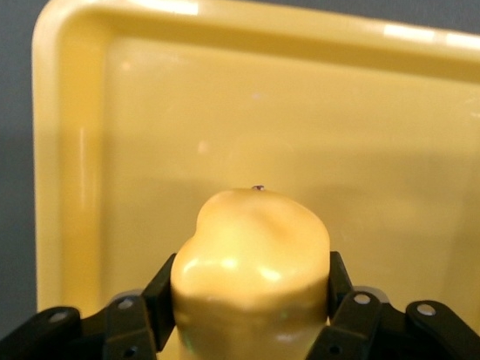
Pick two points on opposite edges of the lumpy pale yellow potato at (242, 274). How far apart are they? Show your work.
Physical size ≈ 6.0 cm
Edges: (171, 274), (328, 274)
Size in pixels = 328 - 171 = 157 px
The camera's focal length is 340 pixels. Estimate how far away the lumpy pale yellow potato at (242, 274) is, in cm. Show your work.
Distance = focal length × physical size / size in pixels = 340 × 6.0 / 157 = 13.0 cm
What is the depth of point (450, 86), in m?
0.22
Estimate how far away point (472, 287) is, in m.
0.25
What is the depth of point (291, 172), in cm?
22.8
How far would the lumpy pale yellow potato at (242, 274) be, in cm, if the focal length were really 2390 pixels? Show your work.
Distance = focal length × physical size / size in pixels = 2390 × 6.0 / 157 = 91.3 cm
